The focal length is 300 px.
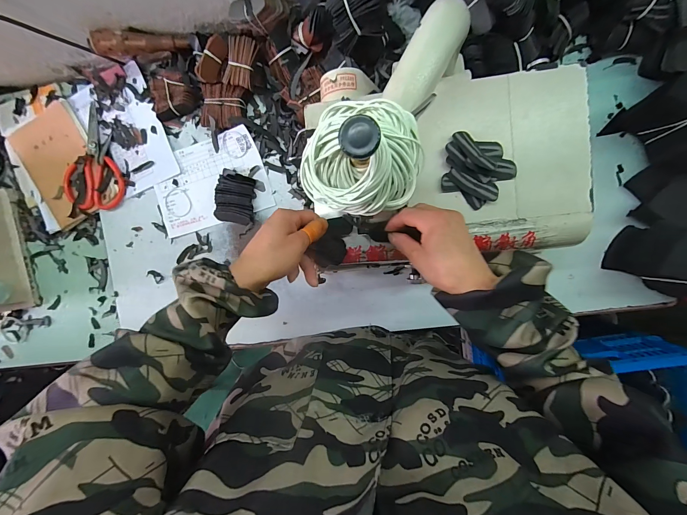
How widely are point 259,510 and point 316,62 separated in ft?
1.806

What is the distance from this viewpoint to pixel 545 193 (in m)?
0.363

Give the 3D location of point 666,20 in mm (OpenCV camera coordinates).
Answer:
(431, -316, 398)

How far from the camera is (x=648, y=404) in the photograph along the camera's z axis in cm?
26.2

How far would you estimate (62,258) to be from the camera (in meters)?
0.587

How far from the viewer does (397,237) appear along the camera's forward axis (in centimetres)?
35.1

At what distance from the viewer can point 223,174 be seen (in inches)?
21.18

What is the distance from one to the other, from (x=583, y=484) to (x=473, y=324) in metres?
0.130

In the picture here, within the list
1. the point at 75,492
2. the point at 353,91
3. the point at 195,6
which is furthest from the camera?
the point at 195,6

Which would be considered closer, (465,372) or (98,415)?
(98,415)

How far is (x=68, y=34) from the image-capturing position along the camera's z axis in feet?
1.487

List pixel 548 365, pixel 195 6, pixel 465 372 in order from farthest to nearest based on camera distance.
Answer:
1. pixel 195 6
2. pixel 465 372
3. pixel 548 365

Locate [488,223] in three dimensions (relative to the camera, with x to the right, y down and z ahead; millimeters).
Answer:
(182, -42, 374)

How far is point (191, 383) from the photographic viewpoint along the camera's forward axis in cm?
30.5

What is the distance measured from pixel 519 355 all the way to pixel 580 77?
13.07 inches

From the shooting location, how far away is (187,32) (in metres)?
0.484

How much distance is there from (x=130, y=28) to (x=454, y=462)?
0.701 metres

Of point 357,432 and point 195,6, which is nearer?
point 357,432

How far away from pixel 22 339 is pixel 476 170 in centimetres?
90.0

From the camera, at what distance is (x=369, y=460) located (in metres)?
0.233

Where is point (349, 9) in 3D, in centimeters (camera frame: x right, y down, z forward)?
(0.8, -30.9, 37.2)

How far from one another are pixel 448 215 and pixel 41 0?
24.05 inches

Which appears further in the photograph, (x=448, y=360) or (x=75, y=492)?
(x=448, y=360)
